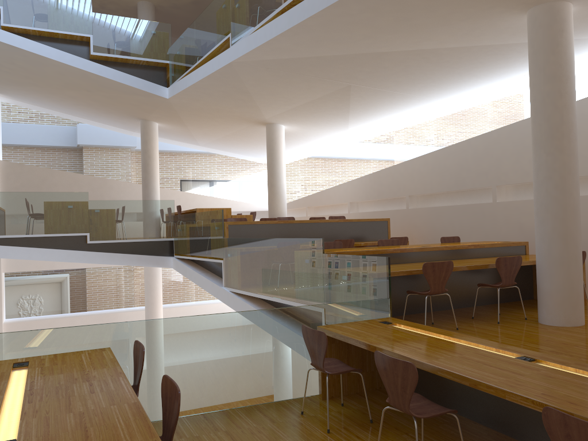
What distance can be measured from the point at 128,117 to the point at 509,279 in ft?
33.5

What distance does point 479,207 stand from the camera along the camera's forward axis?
8.45m

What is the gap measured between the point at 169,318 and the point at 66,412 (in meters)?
1.54

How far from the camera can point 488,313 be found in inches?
234

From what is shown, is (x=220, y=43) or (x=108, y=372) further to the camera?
(x=220, y=43)

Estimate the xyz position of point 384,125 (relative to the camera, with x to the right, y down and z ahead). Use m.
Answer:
(1.95, -2.05, 10.99)

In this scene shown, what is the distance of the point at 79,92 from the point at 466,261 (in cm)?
907

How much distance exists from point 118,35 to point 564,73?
317 inches

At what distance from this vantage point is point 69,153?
542 inches

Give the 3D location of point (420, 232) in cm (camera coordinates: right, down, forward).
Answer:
(243, 23, 982)

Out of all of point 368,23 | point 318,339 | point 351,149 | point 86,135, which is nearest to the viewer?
point 318,339

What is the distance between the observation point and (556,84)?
16.7ft

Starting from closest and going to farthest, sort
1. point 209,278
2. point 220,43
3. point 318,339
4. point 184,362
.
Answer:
point 318,339, point 184,362, point 220,43, point 209,278

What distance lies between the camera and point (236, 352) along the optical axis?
13.4ft

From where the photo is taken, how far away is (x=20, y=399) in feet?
8.69

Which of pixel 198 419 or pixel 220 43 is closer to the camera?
pixel 198 419

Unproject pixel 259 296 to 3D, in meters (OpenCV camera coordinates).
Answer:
(-0.47, 1.04, 6.94)

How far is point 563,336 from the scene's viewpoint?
4.66 metres

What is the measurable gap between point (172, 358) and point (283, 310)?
3.17 ft

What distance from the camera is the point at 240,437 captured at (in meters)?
3.52

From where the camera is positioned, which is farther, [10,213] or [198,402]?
[10,213]

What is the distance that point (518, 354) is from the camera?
125 inches

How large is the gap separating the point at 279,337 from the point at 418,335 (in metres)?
1.14
